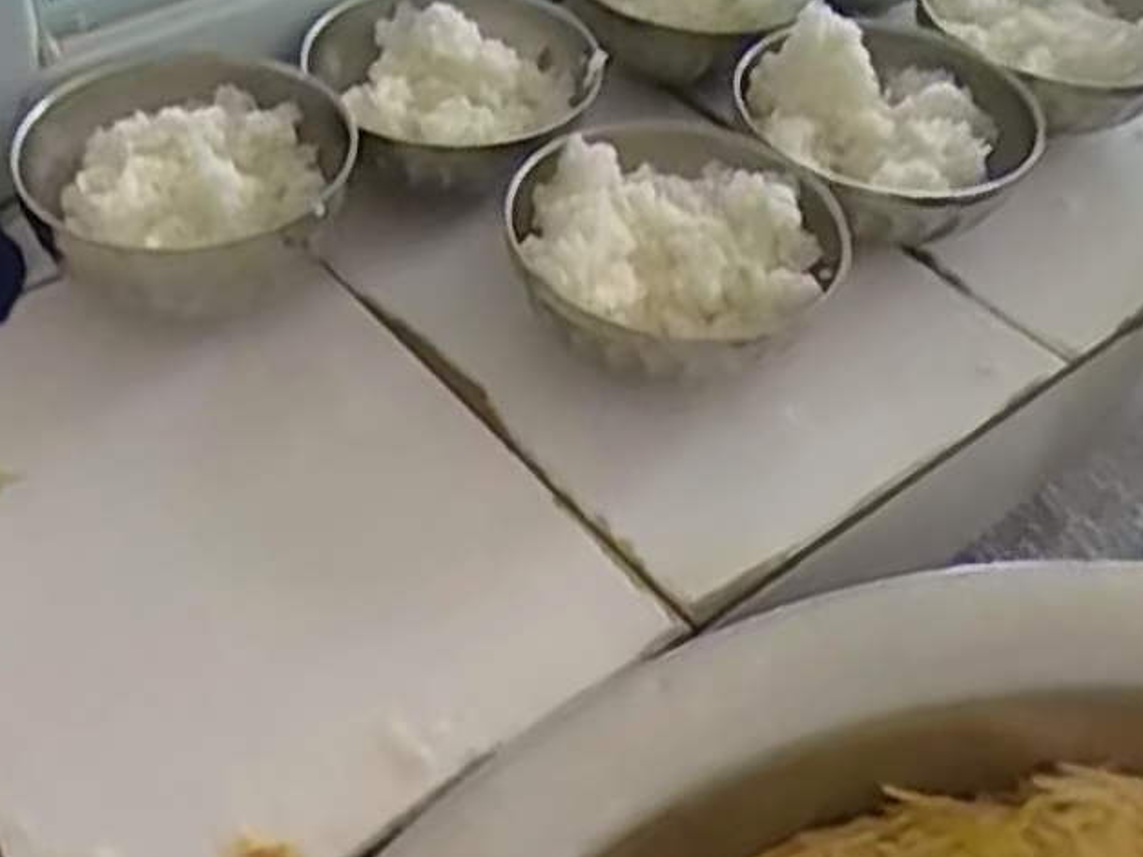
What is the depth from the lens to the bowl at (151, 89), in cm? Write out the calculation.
Edges: (8, 160), (356, 160)
Physical size parallel to the image plane ≈ 16.3 cm
Apparent size = 356 − 8 = 348 px
Focal length ≈ 1420 px
Distance = focal length × physical size ÷ apparent size = 1420 × 16.3 ÷ 348 = 66.5 cm
